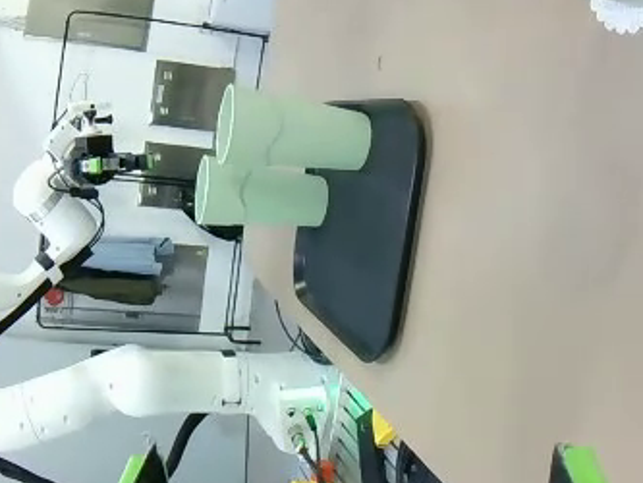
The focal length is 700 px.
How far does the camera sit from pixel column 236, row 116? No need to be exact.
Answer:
0.70 meters
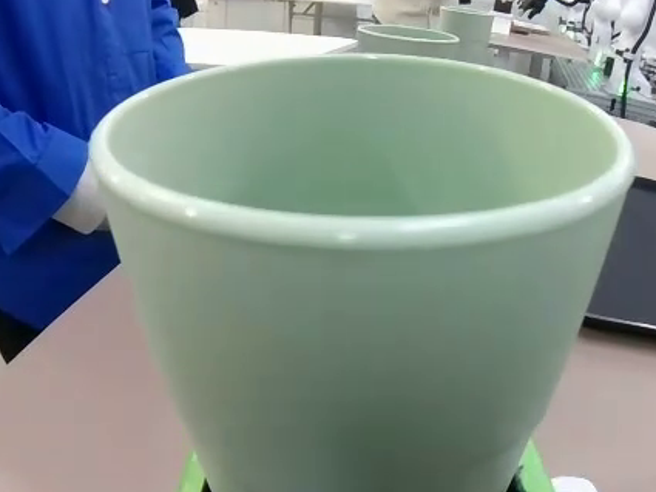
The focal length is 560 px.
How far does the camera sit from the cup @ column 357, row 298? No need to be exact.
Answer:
0.05 meters
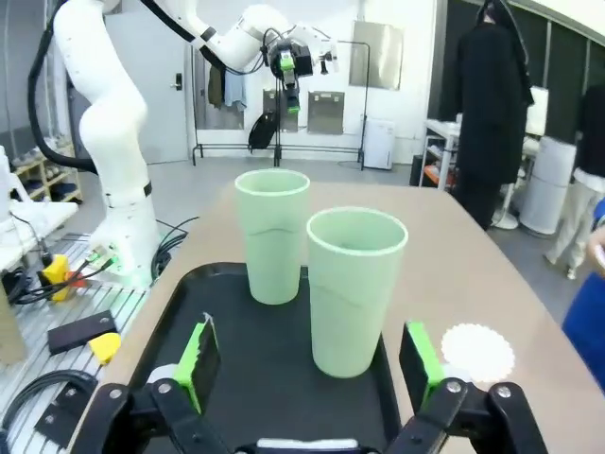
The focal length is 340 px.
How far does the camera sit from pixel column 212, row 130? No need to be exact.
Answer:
3.89 meters
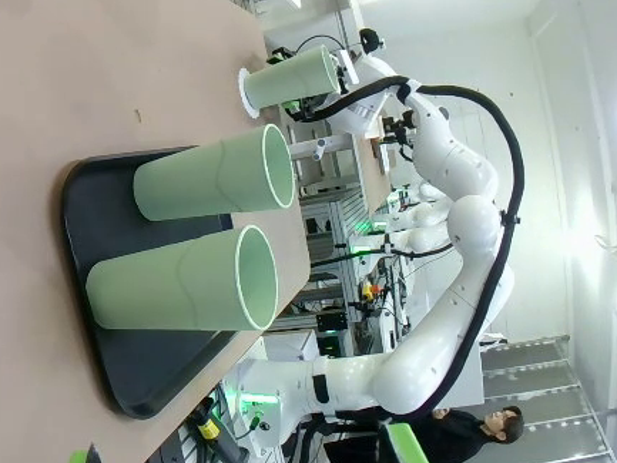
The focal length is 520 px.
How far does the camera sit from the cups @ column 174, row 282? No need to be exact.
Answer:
0.40 meters
